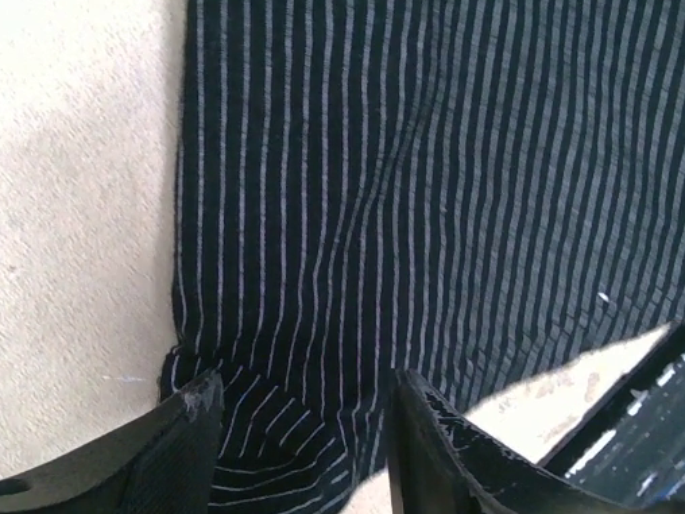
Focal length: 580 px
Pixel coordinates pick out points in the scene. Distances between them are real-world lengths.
Straight-line distance, the spot at 337,377 to the spot at 10,127: 0.104 m.
Seen from the camera, the spot at 641,263 lies at a depth of 0.201 m.
The distance separating the spot at 569,305 and the spot at 213,332 is roughly 0.122 m.
Seen from the camera, the spot at 569,305 lies at a depth of 0.199 m.
The depth of the spot at 340,308 minus the depth of the spot at 10,127 comes out to 0.043 m.
The vector from the spot at 641,263 to the spot at 340,308 has a length of 0.111 m.
From the viewpoint of this photo, the spot at 278,201 is 0.150 m away.
The distance from the camera to the spot at 337,377 is 0.170 m.
